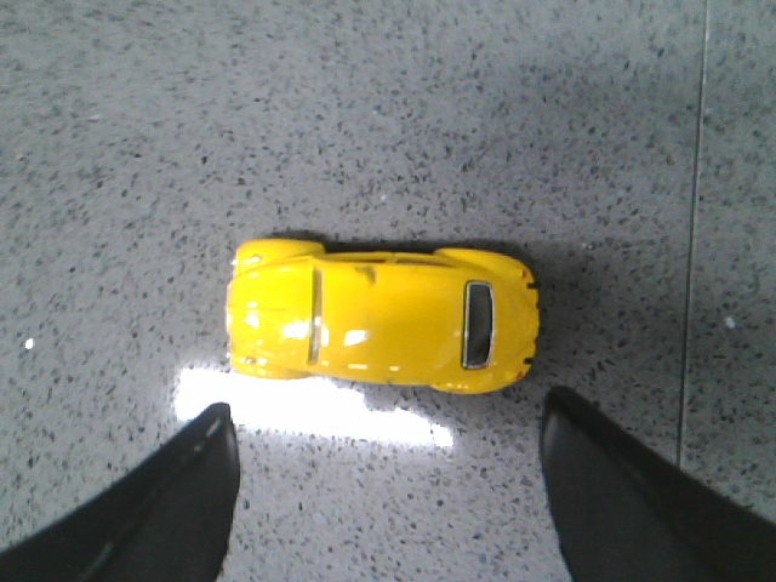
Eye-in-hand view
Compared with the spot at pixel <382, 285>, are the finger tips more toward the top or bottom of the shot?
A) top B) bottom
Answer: B
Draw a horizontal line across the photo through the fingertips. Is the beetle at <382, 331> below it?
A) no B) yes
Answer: A
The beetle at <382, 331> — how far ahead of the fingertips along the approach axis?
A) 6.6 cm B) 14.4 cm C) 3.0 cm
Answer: A
